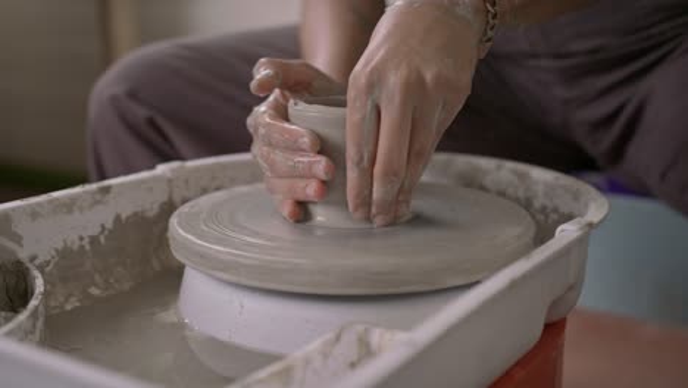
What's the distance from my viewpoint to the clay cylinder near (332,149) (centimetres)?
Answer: 108.7 centimeters
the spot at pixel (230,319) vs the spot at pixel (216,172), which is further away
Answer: the spot at pixel (216,172)
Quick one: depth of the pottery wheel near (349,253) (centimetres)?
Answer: 102.4 centimeters
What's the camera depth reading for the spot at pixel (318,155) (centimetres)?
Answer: 108.8 centimeters
